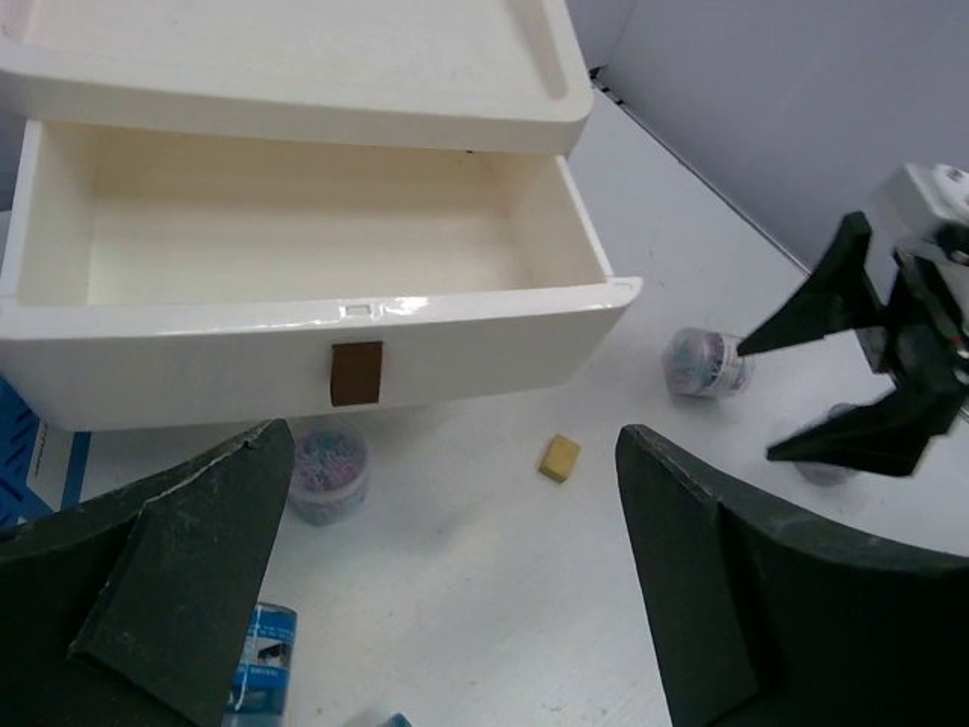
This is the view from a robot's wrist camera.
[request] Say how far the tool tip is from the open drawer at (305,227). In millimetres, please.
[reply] Around 222 mm to the open drawer at (305,227).
